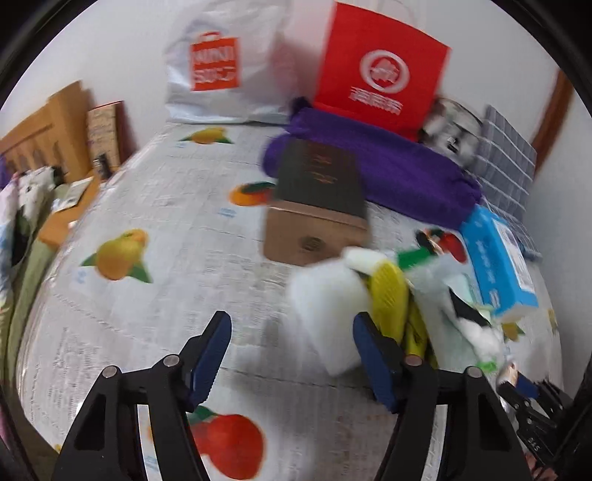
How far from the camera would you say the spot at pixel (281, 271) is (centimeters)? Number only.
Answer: 20.0
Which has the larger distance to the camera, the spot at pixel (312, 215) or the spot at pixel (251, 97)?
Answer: spot at pixel (251, 97)
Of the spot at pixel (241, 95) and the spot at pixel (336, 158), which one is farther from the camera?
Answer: spot at pixel (241, 95)
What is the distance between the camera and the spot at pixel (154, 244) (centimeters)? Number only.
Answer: 19.2
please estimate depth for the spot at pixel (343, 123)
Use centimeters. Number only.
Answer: 36.8
